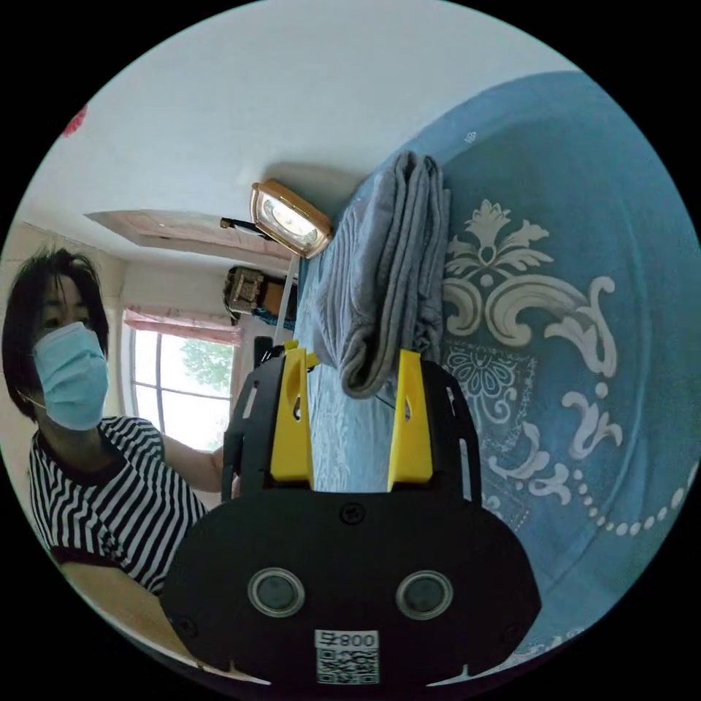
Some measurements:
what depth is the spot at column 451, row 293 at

202 mm

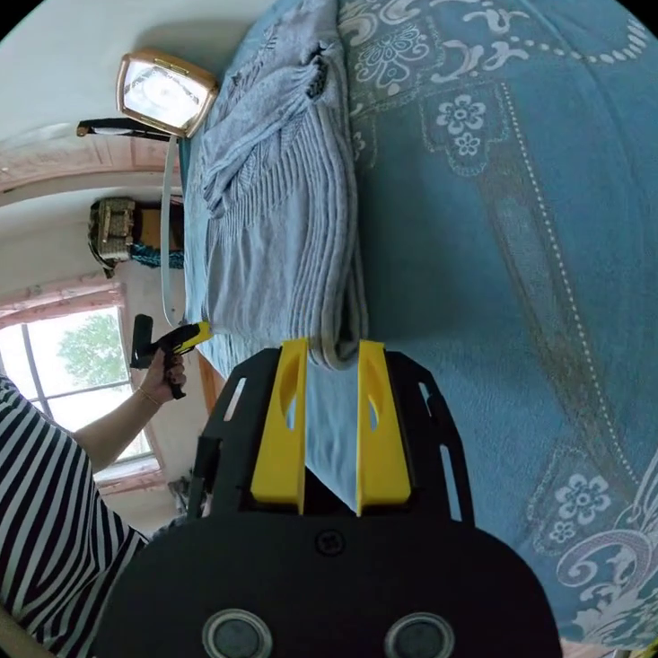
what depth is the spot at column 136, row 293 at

2380 mm

